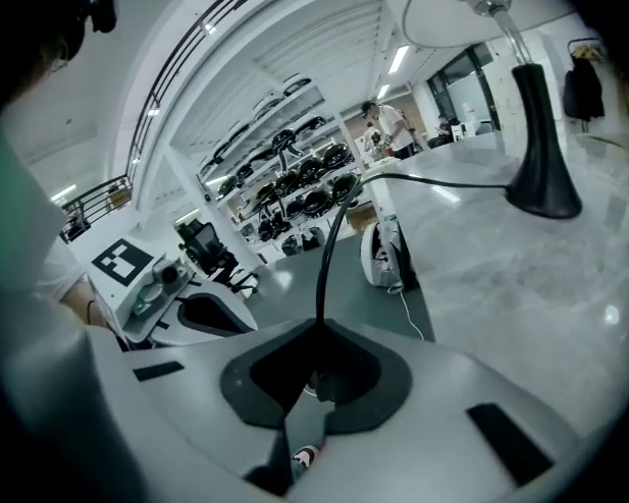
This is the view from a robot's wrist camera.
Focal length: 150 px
By my estimate, point (267, 121) is 1.29 metres from the camera.
When point (266, 319) and point (300, 267) are compared by distance to the camera, the closer is point (266, 319).
Looking at point (423, 313) and point (270, 186), the camera sits closer to point (423, 313).
Point (225, 232) is at a depth of 2.13 metres.
The camera is separated from point (193, 258) by 1.82 metres.
The estimated distance from point (266, 319) to point (193, 258) is 1.40 metres.
